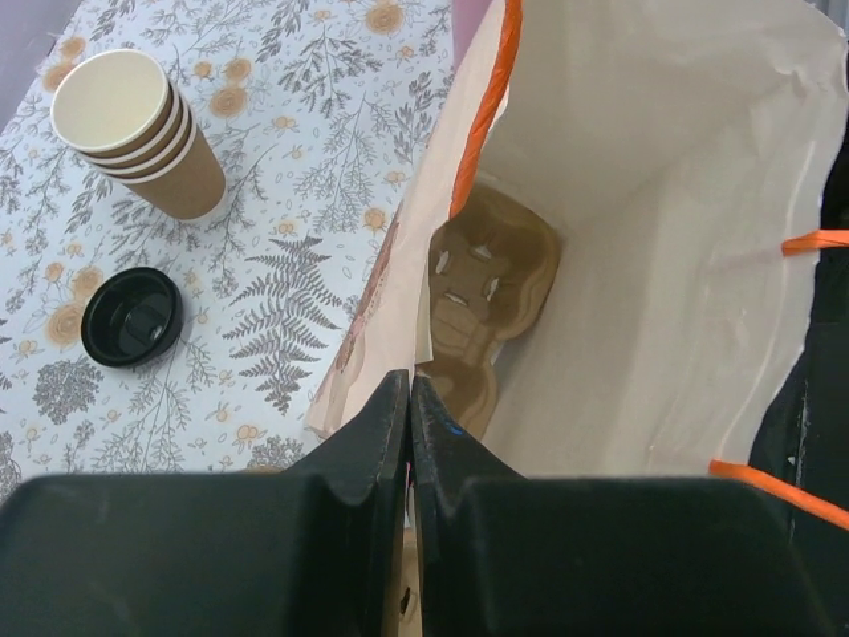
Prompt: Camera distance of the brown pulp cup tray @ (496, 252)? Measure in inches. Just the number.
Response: 15.7

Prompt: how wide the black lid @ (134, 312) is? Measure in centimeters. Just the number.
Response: 9.2

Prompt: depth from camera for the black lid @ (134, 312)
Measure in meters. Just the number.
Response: 0.452

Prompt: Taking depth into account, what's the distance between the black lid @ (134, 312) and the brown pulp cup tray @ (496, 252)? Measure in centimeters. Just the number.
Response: 31.5

